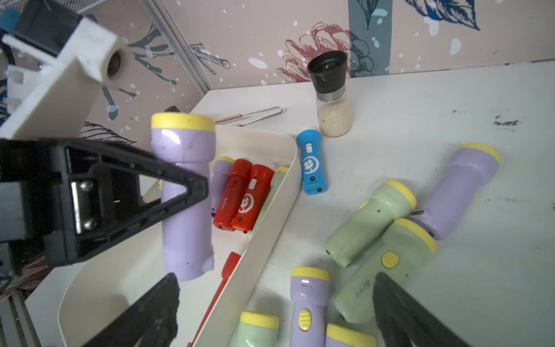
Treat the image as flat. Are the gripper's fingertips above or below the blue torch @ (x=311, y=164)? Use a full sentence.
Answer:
The gripper's fingertips appear below the blue torch @ (x=311, y=164) in the image.
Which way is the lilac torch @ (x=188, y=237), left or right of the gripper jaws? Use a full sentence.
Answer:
The lateral correction needed for the lilac torch @ (x=188, y=237) is to the left.
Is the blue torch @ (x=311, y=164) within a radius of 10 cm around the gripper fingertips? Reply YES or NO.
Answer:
NO
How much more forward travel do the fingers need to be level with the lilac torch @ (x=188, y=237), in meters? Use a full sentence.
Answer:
Looking down the gripper's axis, the fingertips are behind the lilac torch @ (x=188, y=237) by 0.050 m.
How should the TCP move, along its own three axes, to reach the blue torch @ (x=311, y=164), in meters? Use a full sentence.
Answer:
Move 0.056 m to the right, 0.046 m down and 0.233 m forward.
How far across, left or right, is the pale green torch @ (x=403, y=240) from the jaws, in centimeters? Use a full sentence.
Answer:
For the fingers to line up with the pale green torch @ (x=403, y=240), the hand should shift 13.4 cm to the right.
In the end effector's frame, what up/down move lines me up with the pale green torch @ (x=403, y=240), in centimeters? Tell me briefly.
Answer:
Go 6.6 cm down.
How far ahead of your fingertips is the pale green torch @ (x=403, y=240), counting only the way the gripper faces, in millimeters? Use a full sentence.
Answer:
Along the tool axis, the pale green torch @ (x=403, y=240) sits beyond the tool tip by 94 mm.
